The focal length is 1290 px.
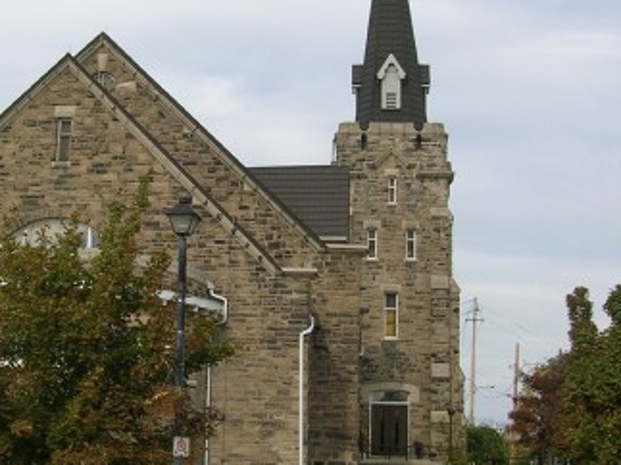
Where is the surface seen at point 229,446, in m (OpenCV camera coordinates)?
(-1.74, 4.61, 27.82)

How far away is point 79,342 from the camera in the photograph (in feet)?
63.9

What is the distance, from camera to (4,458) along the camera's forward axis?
771 inches

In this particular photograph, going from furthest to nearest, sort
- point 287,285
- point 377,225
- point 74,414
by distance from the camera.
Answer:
point 377,225 > point 287,285 > point 74,414

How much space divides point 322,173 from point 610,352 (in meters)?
22.8

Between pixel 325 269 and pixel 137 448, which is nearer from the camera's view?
pixel 137 448

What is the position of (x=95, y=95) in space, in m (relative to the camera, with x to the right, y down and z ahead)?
(-4.92, -3.14, 29.32)

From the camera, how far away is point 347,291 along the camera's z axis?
33.8 meters

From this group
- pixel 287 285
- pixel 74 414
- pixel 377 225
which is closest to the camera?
pixel 74 414

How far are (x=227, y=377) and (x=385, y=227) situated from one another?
2514 centimetres

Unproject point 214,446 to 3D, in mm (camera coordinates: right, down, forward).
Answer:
(-2070, 4610, 27819)

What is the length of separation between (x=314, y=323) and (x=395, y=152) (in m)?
22.9

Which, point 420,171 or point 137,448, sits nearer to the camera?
point 137,448

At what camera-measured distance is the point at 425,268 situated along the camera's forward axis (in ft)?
171

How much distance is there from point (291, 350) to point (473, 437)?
37.3 meters

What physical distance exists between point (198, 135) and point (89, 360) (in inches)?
548

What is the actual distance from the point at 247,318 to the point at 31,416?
9636mm

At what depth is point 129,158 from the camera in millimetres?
29044

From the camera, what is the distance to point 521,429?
56555mm

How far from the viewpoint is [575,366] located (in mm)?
20915

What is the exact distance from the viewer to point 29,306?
63.7 ft

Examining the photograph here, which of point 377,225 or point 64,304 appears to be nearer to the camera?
point 64,304

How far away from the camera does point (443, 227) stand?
52.6 meters
